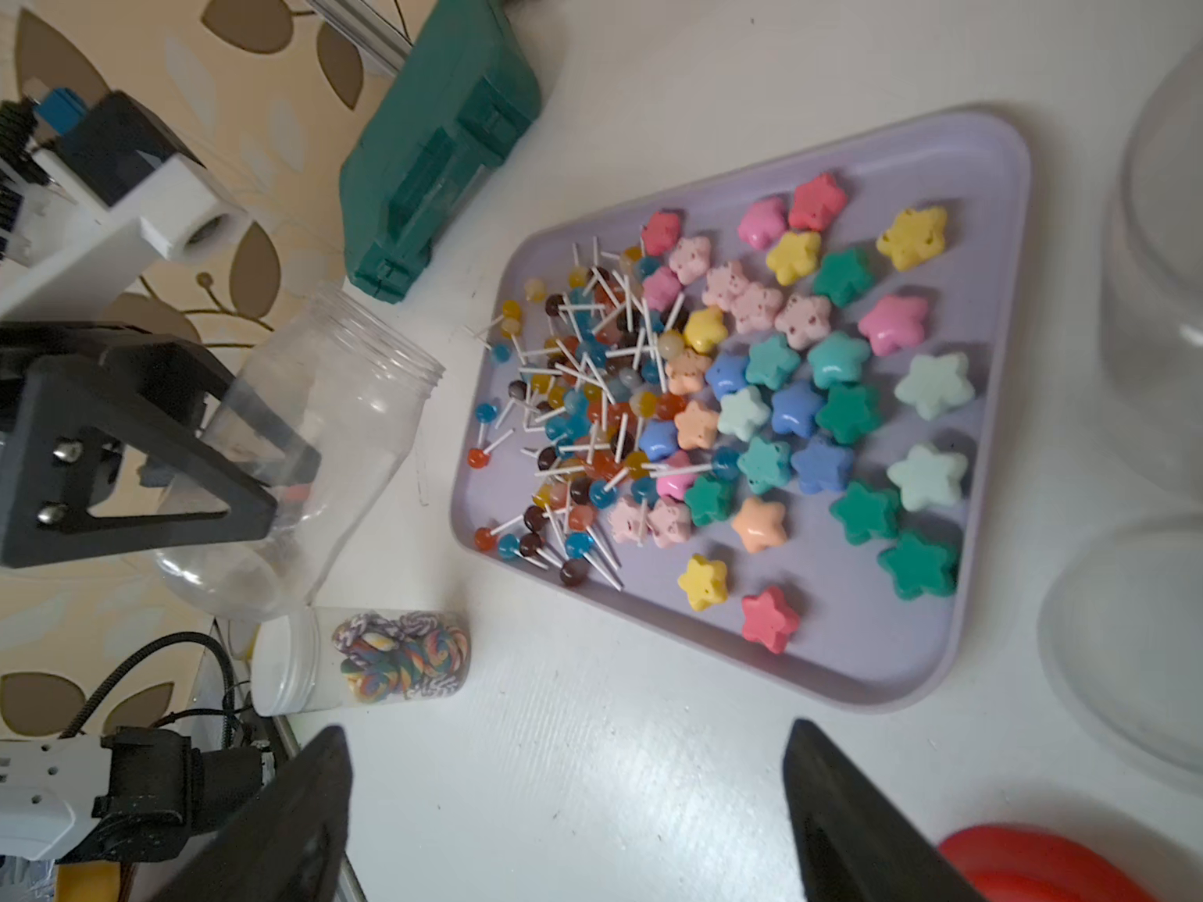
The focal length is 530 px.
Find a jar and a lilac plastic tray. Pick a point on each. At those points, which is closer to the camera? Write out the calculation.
Jar: pixel (345, 382), depth ~ 22.8 cm
Lilac plastic tray: pixel (871, 652), depth ~ 19.8 cm
Depths: 19.8 < 22.8
Answer: lilac plastic tray
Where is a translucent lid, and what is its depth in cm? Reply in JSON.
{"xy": [1168, 610], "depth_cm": 15.1}
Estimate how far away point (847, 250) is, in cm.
22.0
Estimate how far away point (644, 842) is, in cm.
24.6
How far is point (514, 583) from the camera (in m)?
0.341
